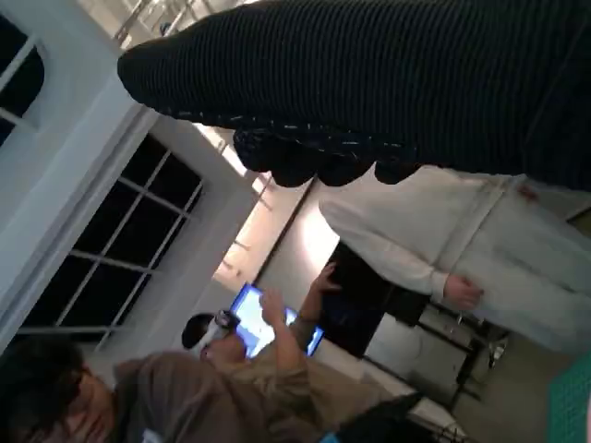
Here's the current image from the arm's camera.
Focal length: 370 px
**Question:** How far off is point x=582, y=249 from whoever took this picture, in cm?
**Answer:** around 82.9 cm

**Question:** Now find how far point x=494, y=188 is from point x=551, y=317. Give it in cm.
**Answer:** around 31.8 cm

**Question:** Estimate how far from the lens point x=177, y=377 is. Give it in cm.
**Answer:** around 64.9 cm

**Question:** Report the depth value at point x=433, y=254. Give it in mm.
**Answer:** around 921 mm

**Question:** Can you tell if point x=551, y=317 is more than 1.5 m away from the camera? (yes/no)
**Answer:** no

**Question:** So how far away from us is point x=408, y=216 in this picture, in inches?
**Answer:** around 36.8 in

